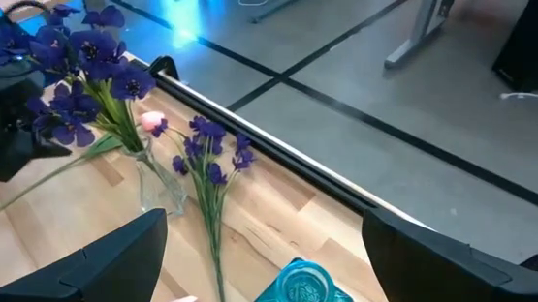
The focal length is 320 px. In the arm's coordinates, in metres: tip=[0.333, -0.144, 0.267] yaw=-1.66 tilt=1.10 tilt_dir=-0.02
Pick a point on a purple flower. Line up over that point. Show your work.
Purple flower: pixel (110, 18)
Where the gripper would land: below the picture
Gap right in the picture ≈ -0.127 m
Gap up in the picture ≈ 0.215 m
Picture right, in the arm's axes = (cos(yaw), sin(yaw)) = (cos(-1.66), sin(-1.66)) = (-0.089, -0.996)
Picture up, in the arm's axes = (-sin(yaw), cos(yaw)) = (0.996, -0.089)
Move = gap right * picture right + gap up * picture up = -0.127 * (-0.089, -0.996) + 0.215 * (0.996, -0.089) = (0.225, 0.107) m
Target = tip + move = (0.333, -0.144) + (0.225, 0.107) = (0.558, -0.037) m
Distance to move = sqrt(0.225^2 + 0.107^2) = 0.249 m
Lined up to begin with (within 0.02 m)? 0.249 >= 0.02, so no
